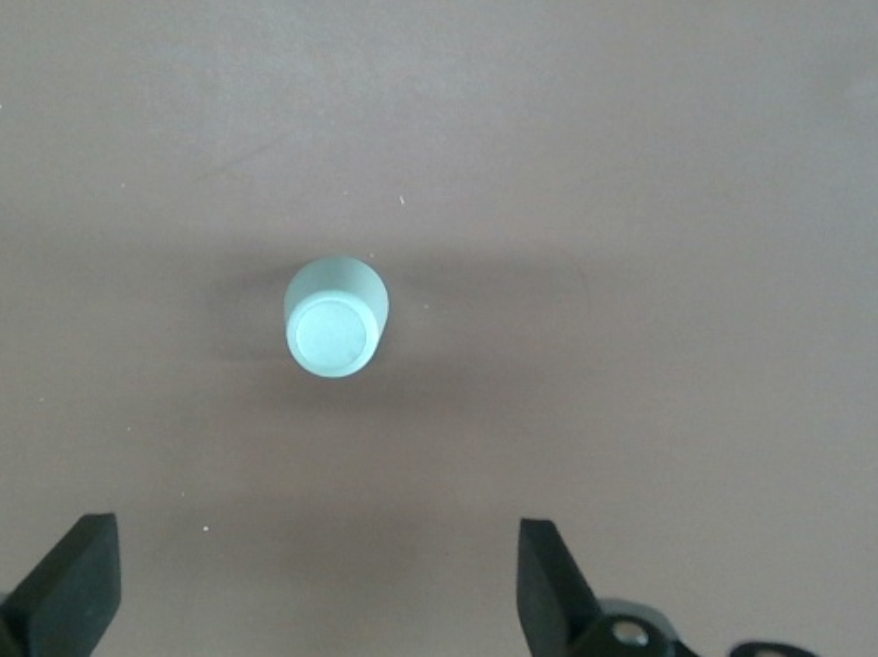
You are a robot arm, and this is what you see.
- Straight-line distance, gripper fingertips to the light blue cup? Give it in centimetres.
- 25.2 cm.
